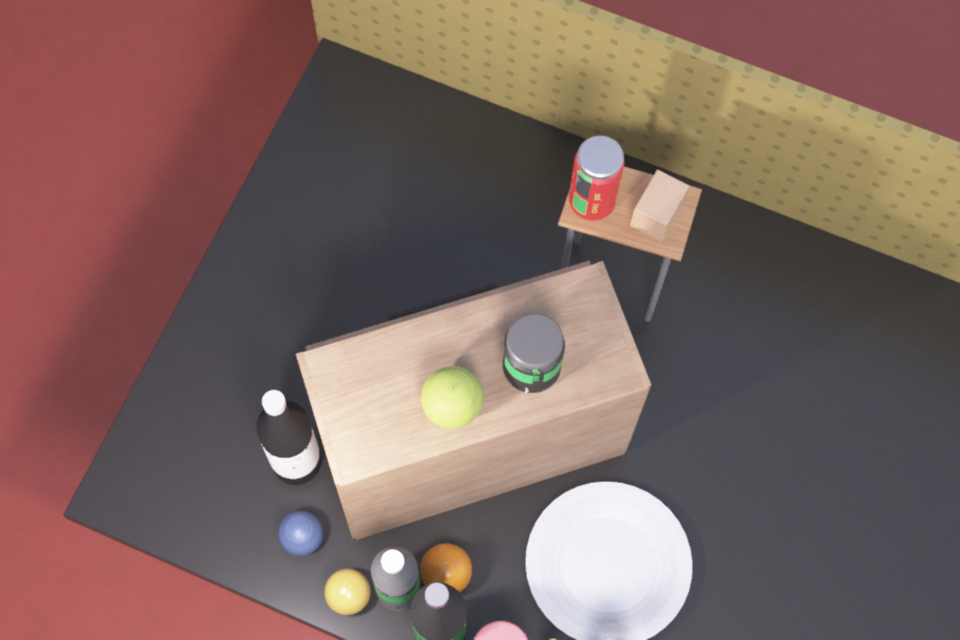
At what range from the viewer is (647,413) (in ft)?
7.571

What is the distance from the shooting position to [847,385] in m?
2.328

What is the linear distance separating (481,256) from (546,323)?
0.517 meters

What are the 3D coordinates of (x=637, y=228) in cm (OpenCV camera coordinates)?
(22.4, -13.0, 211.0)

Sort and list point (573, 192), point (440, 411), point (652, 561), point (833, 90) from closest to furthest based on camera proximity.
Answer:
point (440, 411), point (573, 192), point (652, 561), point (833, 90)

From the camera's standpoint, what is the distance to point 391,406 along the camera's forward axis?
1.971 metres

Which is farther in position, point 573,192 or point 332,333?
point 332,333

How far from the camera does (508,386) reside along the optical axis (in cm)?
198.3

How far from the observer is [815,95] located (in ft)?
6.918

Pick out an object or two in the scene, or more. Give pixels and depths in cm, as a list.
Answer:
- box (659, 205): 206.4 cm

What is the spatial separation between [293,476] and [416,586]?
257 mm

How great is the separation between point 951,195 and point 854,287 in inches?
10.41

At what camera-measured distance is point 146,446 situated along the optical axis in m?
2.280

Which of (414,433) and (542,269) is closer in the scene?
(414,433)

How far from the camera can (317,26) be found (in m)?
2.516

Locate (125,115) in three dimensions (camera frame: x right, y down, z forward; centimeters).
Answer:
(-77.2, -44.6, 323.0)

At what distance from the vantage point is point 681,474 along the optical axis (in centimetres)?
227.3

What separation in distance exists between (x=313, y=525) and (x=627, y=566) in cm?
47.2
